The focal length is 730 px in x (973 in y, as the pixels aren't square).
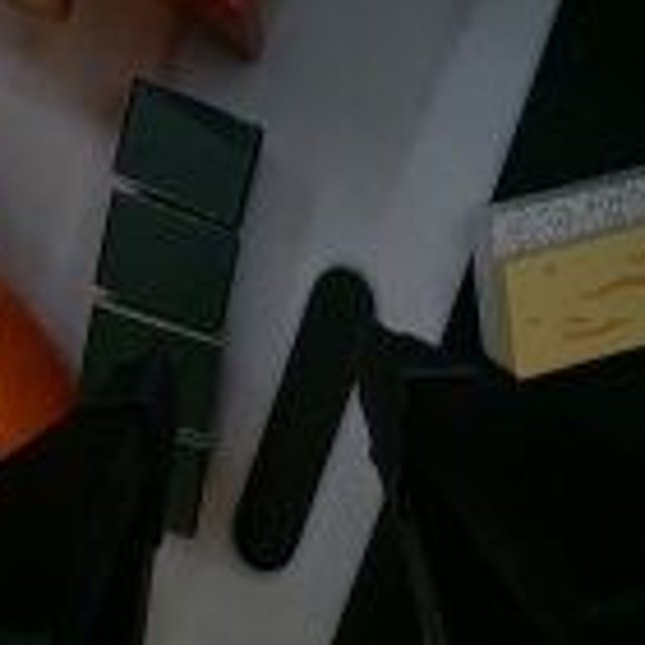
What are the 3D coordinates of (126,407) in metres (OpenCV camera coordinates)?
(-0.030, 0.010, 0.111)

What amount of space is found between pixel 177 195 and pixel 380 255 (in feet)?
0.242

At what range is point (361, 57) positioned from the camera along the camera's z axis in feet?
0.762

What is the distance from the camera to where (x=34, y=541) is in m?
0.080

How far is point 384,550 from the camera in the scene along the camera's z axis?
0.821ft

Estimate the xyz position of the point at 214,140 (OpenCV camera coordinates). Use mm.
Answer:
(-30, -37, 194)

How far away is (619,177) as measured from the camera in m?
0.228

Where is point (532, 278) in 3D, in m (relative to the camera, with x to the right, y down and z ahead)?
(0.058, -0.009, 0.211)

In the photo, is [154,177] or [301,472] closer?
[154,177]

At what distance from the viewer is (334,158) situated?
23.5 centimetres

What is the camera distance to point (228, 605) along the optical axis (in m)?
0.246

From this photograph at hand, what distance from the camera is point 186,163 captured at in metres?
0.194

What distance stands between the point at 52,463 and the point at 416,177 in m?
0.165

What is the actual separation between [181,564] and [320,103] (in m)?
0.124

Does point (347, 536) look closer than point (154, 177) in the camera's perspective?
No

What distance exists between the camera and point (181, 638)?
0.246 m

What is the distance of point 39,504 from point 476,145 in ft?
0.602

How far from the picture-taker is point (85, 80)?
225mm

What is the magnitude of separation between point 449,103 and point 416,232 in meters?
0.032

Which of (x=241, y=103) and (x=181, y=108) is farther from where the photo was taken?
(x=241, y=103)
